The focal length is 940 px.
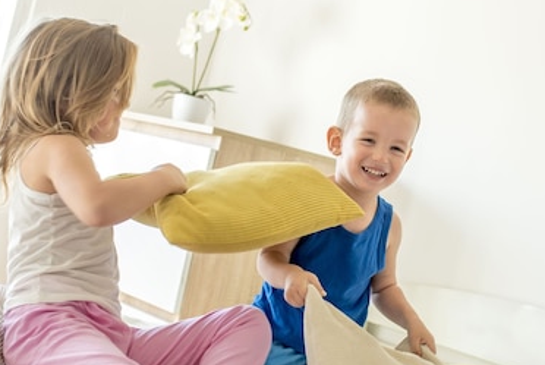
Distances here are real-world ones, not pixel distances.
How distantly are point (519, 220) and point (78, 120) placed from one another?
1273 millimetres

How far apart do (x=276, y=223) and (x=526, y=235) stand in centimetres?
116

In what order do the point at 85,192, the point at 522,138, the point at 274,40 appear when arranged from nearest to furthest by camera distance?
1. the point at 85,192
2. the point at 522,138
3. the point at 274,40

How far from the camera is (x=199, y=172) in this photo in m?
1.53

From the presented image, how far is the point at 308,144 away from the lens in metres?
3.02

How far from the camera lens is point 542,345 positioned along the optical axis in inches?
87.4

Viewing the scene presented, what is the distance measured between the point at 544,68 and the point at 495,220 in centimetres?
41

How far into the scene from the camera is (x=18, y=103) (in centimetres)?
158

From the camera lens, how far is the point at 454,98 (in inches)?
103

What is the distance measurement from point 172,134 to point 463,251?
93 cm

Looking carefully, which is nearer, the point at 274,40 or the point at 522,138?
the point at 522,138

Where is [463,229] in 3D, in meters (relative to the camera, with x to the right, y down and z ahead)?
(0.51, 0.13, 2.51)

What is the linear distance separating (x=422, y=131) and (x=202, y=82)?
114 centimetres

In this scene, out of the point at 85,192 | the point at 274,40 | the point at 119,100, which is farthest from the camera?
the point at 274,40

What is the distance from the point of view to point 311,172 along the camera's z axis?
151cm

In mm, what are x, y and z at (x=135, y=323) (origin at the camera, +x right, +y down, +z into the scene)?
(-288, 296, 1959)

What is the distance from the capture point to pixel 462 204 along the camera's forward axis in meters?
2.53

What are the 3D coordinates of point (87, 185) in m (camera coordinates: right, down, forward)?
(-0.28, 0.00, 1.39)

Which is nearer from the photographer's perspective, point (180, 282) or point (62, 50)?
point (62, 50)

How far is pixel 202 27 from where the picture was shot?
3.42 meters

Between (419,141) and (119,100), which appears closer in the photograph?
(119,100)

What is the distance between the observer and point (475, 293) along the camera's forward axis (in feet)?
7.90

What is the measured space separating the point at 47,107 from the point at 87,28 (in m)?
0.17
